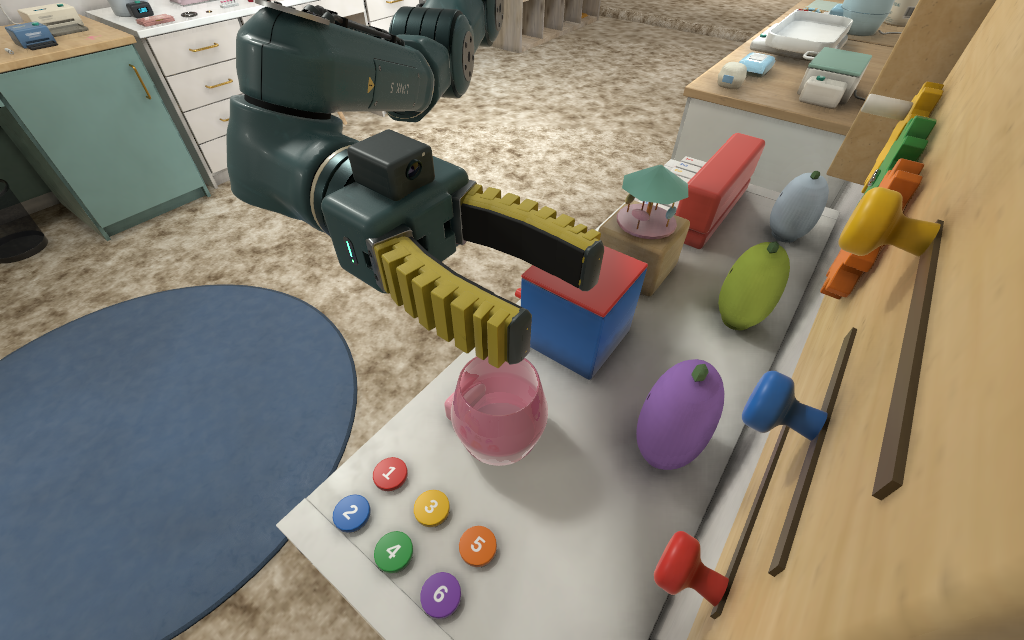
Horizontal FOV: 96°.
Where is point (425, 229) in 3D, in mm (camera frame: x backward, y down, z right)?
(-261, -51, -49)

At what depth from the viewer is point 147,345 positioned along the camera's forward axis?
1735 millimetres

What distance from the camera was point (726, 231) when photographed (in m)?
0.945

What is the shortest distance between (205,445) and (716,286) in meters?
1.536

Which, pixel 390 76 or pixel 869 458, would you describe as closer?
pixel 869 458

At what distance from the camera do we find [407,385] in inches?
64.08

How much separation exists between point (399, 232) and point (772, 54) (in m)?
1.937

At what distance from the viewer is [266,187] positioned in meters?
0.303

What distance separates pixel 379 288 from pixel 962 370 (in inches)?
9.58

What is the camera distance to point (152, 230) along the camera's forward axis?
2255 mm

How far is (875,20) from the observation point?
1770 mm

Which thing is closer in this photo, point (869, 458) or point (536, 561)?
point (869, 458)

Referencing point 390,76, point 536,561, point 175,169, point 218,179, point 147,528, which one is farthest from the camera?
point 218,179

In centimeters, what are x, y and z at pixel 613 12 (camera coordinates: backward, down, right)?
(-510.6, -339.7, 112.1)

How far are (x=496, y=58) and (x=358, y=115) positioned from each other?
62.00 inches

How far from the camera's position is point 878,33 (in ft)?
6.074

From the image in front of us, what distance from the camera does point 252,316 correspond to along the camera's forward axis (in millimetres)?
1847

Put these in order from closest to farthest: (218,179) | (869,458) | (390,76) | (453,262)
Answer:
1. (869,458)
2. (390,76)
3. (453,262)
4. (218,179)

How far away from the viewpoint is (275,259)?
2.109 metres

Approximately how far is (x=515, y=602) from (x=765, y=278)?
535mm

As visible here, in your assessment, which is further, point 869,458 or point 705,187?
point 705,187

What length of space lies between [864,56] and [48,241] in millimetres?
3356

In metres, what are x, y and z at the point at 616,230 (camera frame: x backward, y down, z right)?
(-0.771, -0.149, 0.174)
